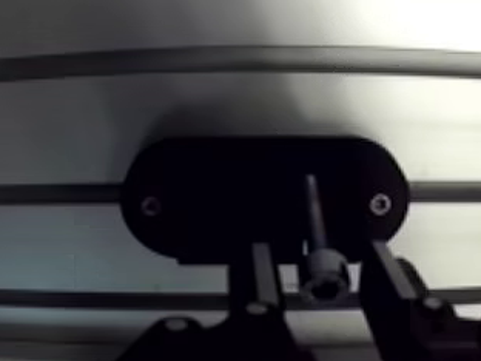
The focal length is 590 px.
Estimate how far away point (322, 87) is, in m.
0.20
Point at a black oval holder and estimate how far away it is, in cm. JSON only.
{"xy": [196, 199], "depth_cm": 20.6}
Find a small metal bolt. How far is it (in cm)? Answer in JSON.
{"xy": [316, 230], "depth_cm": 18.5}
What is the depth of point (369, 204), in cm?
20.7
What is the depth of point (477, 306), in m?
0.23
